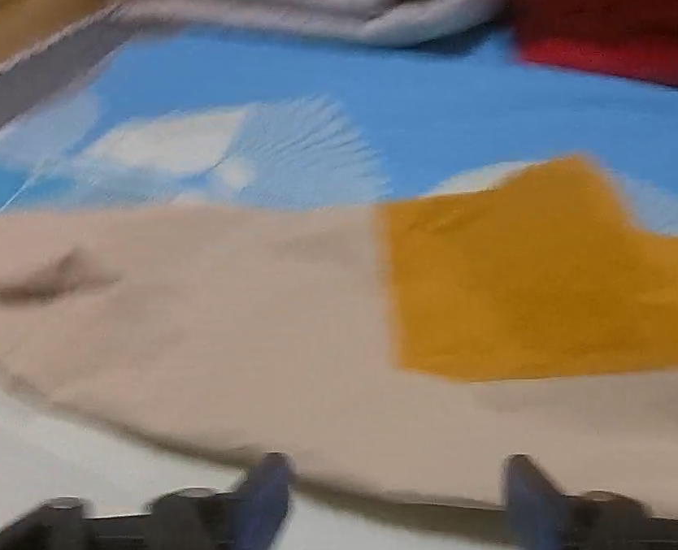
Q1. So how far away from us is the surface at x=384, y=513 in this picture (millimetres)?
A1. 253 millimetres

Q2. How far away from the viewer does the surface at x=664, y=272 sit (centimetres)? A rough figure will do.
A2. 29 centimetres

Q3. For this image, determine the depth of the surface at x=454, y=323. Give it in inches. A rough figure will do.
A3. 13 inches

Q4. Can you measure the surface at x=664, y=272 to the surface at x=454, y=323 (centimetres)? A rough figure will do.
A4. 12 centimetres

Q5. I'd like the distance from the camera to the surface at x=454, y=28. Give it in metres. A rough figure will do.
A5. 0.68 metres

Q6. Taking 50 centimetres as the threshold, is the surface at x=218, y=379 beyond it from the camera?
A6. no

